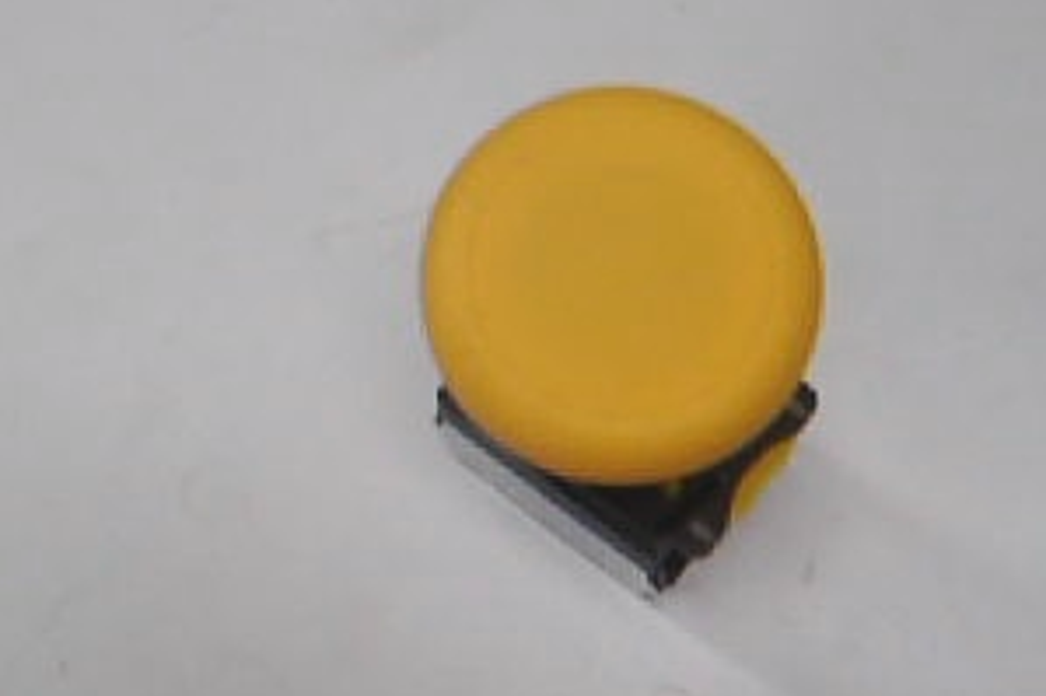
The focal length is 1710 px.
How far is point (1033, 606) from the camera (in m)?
0.23
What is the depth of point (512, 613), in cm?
22.9
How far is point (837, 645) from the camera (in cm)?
23.1
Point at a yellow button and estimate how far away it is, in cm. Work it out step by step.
Position in the image: (624, 264)
Opposite edges: (425, 285), (820, 285)
Apparent span = 820 - 425 = 395 px
Actual span ≈ 3.7 cm
Distance = focal length × actual span / apparent span = 1710 × 3.7 / 395 = 16.0 cm
